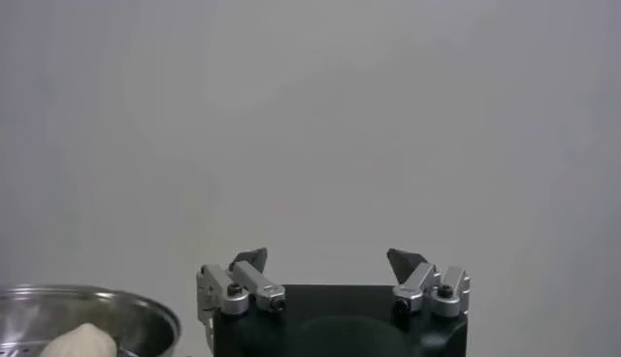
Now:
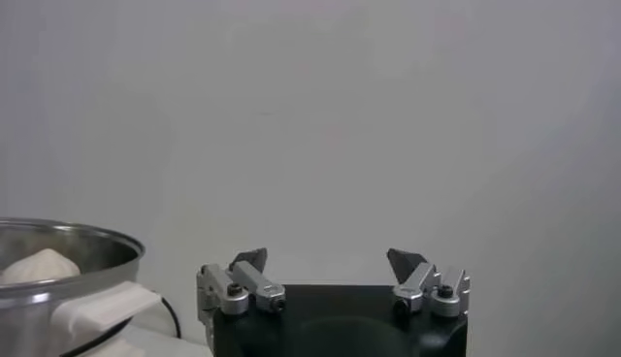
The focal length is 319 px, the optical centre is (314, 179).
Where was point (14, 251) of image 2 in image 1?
[58, 320]
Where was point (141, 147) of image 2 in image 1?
[185, 202]
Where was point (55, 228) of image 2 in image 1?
[97, 295]
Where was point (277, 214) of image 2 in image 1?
[323, 276]
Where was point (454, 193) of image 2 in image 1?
[530, 259]
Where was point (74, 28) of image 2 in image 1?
[130, 88]
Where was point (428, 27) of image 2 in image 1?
[486, 71]
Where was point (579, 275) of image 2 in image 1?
out of view
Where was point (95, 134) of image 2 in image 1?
[144, 188]
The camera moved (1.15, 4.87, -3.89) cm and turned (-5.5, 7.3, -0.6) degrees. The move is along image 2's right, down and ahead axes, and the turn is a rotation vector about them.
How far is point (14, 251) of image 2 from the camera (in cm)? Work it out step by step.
Match in image 1: (58, 320)
Lens distortion: small
With the camera's turn undone = (58, 320) rotated by (5.5, -7.3, 0.6) degrees = (-6, 296)
Shift in y = 296 − 251 = 45 px
Pixels from centre = 296 − 179 = 117 px
Depth = (focal length × move down − pixels from centre × move ahead) / shift = (319 × 4.87 − 117 × (-3.89)) / 45 = (1553.53 − (-455.13)) / 45 = 2008.66 / 45 = 44.6 cm
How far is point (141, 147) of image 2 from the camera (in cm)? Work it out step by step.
Match in image 1: (185, 202)
Lens distortion: small
With the camera's turn undone = (185, 202) rotated by (5.5, -7.3, 0.6) degrees = (135, 170)
Shift in y = 170 − 147 = 23 px
Pixels from centre = 170 − 179 = -9 px
Depth = (focal length × move down − pixels from centre × move ahead) / shift = (319 × 4.87 − (-9) × (-3.89)) / 23 = (1553.53 − 35.01) / 23 = 1518.52 / 23 = 66.0 cm
